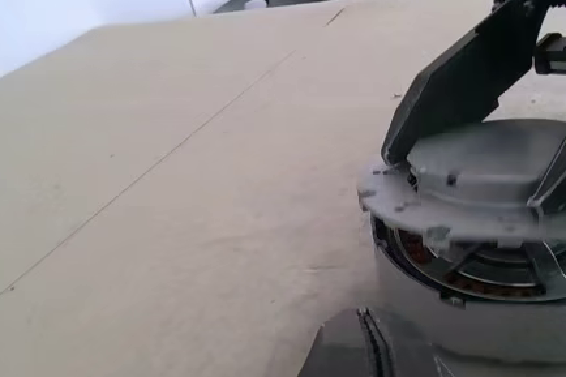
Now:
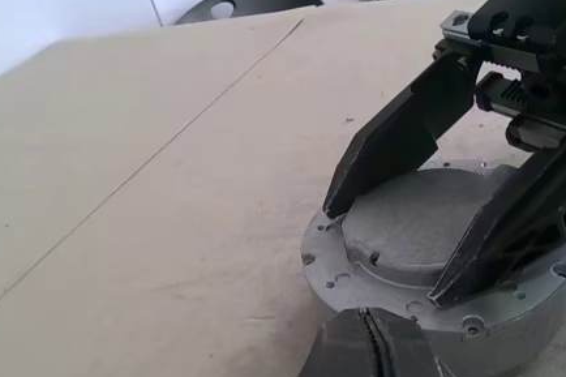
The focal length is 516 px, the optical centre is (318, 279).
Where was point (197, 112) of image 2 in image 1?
[242, 89]
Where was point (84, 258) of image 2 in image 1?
[136, 215]
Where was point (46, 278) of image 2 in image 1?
[99, 232]
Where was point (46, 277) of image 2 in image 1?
[99, 231]
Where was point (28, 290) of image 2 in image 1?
[81, 243]
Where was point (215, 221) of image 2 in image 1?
[268, 183]
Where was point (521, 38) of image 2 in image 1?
out of view
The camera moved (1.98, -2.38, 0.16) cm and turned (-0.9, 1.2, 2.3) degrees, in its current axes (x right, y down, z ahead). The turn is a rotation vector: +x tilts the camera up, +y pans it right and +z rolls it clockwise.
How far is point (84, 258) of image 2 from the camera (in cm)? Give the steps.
Same point in image 1: (136, 215)
Lens distortion: small
Corrected for the turn = (136, 215) rotated by (0.9, -1.2, -2.3) degrees = (121, 214)
Disparity in y = 214 - 258 = -44 px
Pixels from centre = 214 - 279 = -65 px
Depth = (focal length · move down - pixels from centre · move ahead) / disparity = (516 · (-2.38) - (-65) · 0.16) / (-44) = (-1228.08 - (-10.4)) / (-44) = -1217.68 / (-44) = 27.7 cm
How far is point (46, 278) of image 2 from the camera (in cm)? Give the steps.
Same point in image 1: (99, 232)
Lens distortion: small
Corrected for the turn = (99, 232) rotated by (0.9, -1.2, -2.3) degrees = (84, 232)
Disparity in y = 232 - 278 = -46 px
Pixels from centre = 232 - 279 = -47 px
Depth = (focal length · move down - pixels from centre · move ahead) / disparity = (516 · (-2.38) - (-47) · 0.16) / (-46) = (-1228.08 - (-7.52)) / (-46) = -1220.56 / (-46) = 26.5 cm
